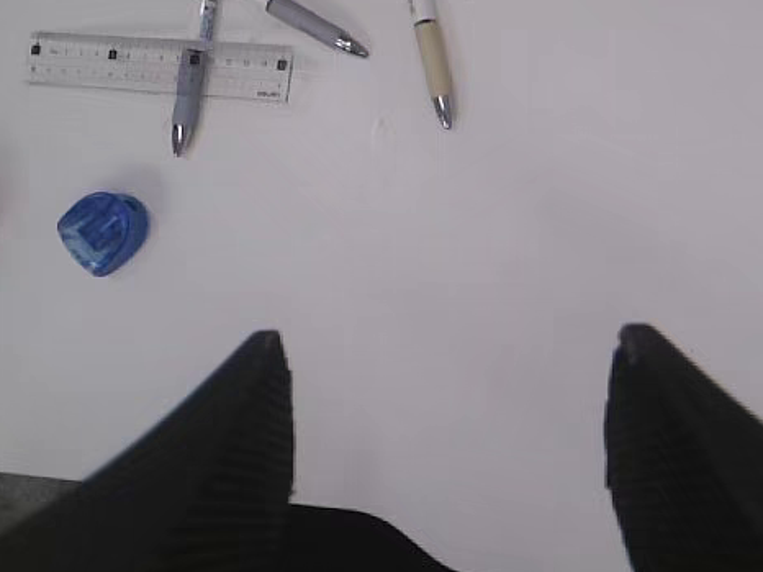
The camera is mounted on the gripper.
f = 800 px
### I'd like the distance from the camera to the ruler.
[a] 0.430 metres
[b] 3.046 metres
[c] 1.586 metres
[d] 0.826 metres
[a] 0.430 metres

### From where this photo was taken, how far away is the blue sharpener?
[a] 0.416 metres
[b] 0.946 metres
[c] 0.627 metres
[a] 0.416 metres

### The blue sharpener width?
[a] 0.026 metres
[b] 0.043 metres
[b] 0.043 metres

